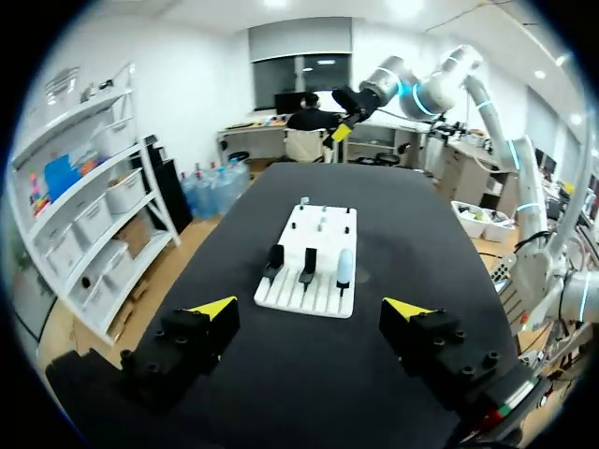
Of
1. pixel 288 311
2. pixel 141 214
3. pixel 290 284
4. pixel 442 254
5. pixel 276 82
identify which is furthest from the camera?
pixel 276 82

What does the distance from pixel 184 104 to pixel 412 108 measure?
7.779 ft

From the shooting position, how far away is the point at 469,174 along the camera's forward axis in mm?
1320

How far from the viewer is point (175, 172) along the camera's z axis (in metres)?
1.451

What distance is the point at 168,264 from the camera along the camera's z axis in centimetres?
133.3

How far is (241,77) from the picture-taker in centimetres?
235.9

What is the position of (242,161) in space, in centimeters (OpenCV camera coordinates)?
(-71.5, -73.0, 197.6)

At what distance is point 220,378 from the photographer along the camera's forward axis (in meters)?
0.190

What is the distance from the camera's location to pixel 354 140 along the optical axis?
2.375 meters

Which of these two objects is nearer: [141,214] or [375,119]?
[141,214]

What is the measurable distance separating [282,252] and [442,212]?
18.67 inches

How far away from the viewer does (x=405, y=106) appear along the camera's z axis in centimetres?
41.9

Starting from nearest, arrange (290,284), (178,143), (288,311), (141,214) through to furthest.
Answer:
(288,311) → (290,284) → (141,214) → (178,143)

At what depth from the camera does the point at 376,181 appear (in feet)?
2.121

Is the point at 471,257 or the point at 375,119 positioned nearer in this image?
the point at 471,257

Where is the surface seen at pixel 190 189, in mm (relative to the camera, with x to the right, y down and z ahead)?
(-1155, -382, 1654)

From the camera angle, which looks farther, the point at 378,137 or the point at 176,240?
the point at 378,137

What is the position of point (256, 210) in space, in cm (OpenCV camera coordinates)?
(-14.0, -4.7, 52.0)

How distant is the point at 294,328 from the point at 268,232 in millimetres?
240

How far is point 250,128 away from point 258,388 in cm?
263.3

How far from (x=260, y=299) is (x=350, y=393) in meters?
0.197

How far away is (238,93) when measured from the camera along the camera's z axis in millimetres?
2507

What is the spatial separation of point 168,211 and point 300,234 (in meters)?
1.635
